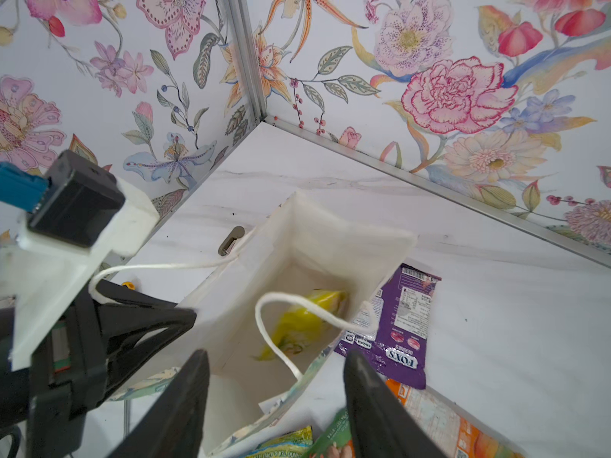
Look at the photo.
Depth of the surface at (89, 395) from the viewer?
Answer: roughly 0.122 meters
Between the surface at (39, 266) and the surface at (565, 271), what's the distance?
Answer: roughly 0.667 meters
What is the depth value of the surface at (39, 266)?
Answer: roughly 0.116 meters
The surface at (565, 271) is it farther from camera than the surface at (365, 139)? Write 1 for yes and 0 for no.
Answer: 0
depth of the surface at (484, 199) relative to the surface at (10, 133), how much more
Answer: roughly 0.259 meters
How far away does the surface at (50, 97) sit from the point where this was shot?
Answer: roughly 0.326 meters
how far away is the surface at (10, 133) from the surface at (50, 97)
Answer: roughly 0.072 meters
